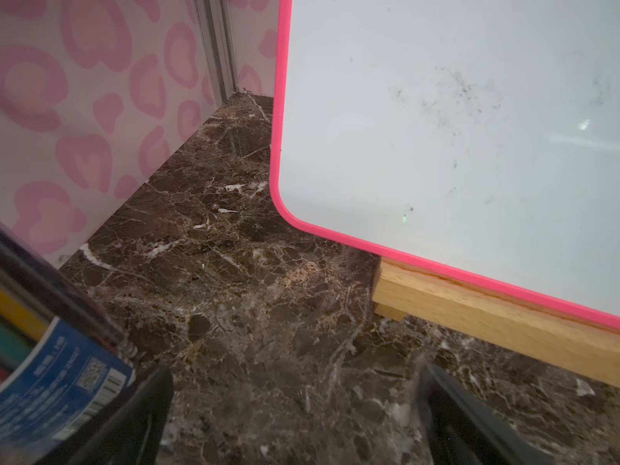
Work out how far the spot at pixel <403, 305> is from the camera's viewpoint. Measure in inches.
The depth is 5.5 inches.
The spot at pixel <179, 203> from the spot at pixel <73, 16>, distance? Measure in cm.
Close to 17.2 centimeters.
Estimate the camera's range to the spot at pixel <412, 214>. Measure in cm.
13.8 centimeters or so.
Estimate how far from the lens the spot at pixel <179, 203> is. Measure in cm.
Depth: 24.8 centimeters.
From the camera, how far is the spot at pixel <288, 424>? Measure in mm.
144 millimeters.
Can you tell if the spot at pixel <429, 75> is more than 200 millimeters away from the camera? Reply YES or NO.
NO.
